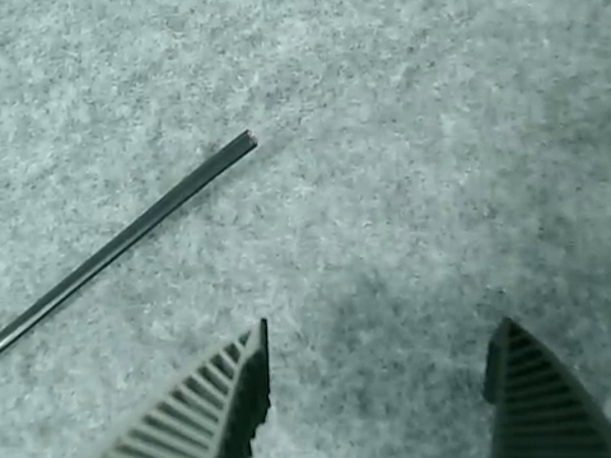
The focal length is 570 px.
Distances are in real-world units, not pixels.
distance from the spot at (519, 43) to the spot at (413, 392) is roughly 3.5 inches
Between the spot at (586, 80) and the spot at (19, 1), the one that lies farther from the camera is the spot at (19, 1).
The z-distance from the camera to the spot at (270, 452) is 5.4 inches.
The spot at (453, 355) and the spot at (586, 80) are 2.9 inches apart.
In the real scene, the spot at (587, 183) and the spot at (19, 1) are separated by 7.0 inches, point to point.
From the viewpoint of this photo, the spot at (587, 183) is 5.2 inches away.
